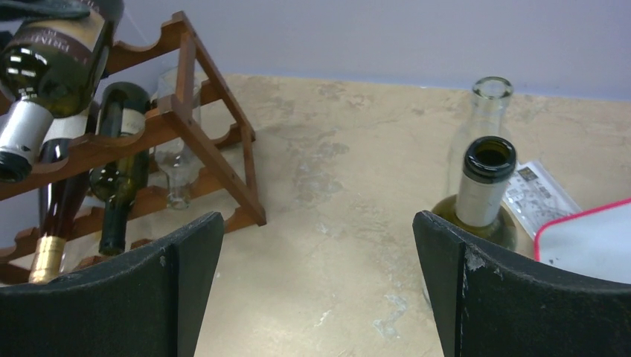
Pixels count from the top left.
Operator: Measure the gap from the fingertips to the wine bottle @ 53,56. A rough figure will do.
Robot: I'd put it at 12 inches.
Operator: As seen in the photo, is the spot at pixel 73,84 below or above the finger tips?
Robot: In the photo, the spot at pixel 73,84 is above the finger tips.
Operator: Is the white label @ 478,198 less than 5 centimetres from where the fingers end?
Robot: no
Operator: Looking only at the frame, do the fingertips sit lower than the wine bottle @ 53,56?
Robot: Yes.
